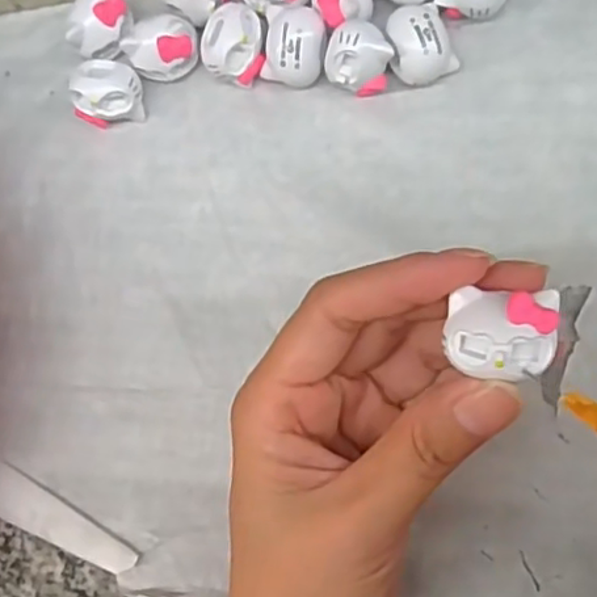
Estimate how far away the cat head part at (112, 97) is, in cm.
26.7
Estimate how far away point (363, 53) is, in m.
0.241
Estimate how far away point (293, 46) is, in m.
0.247
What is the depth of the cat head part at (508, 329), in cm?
16.8
